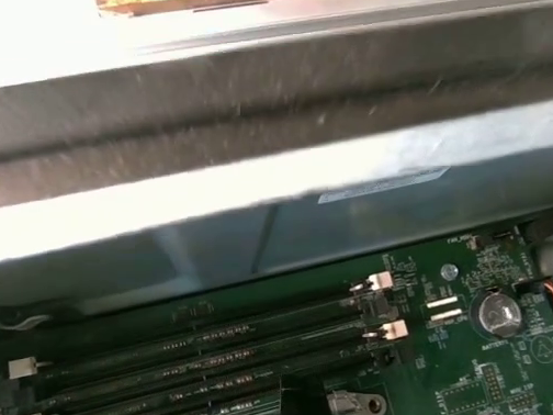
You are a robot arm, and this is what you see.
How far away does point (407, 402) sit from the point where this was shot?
About 183 mm
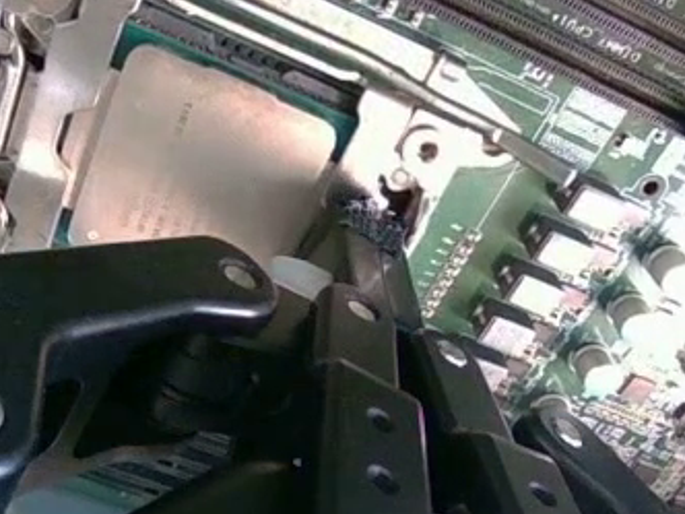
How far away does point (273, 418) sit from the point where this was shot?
About 108 mm
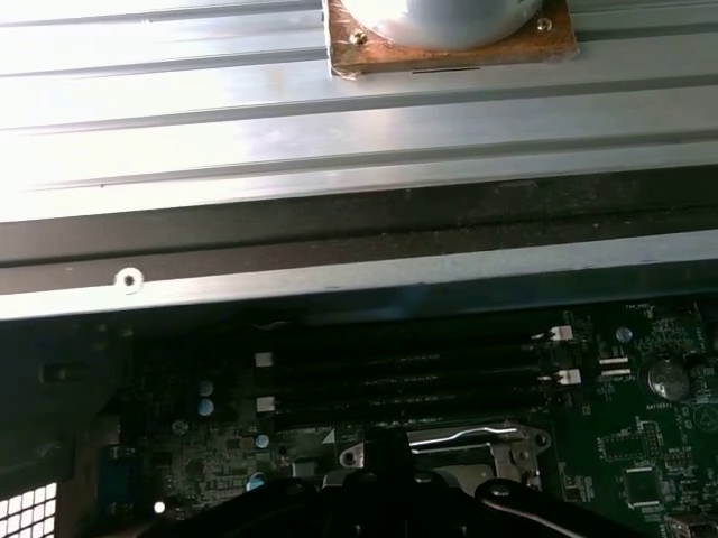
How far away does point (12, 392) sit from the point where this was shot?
About 126 mm
